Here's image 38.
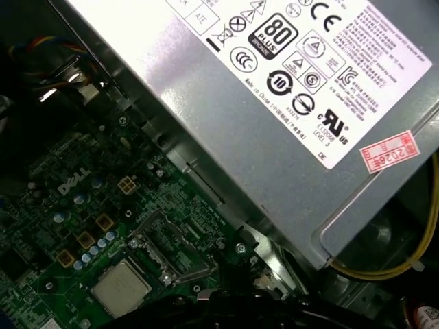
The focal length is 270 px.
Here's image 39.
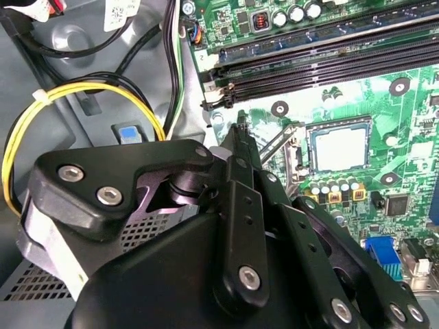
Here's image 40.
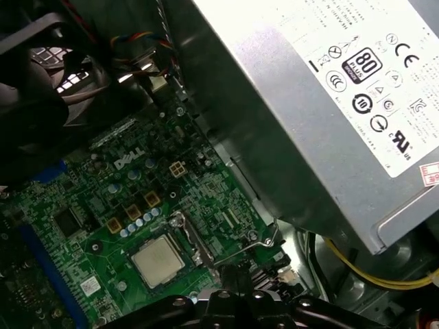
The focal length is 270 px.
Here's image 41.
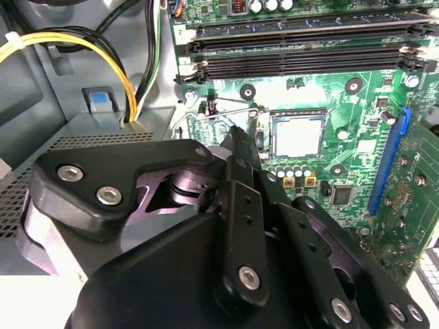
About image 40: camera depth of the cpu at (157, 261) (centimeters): 21.1
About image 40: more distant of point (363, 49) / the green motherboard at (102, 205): green motherboard at (102, 205)
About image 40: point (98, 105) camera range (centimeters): 16.2
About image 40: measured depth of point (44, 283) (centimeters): 19.6
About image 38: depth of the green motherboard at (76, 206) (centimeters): 20.1
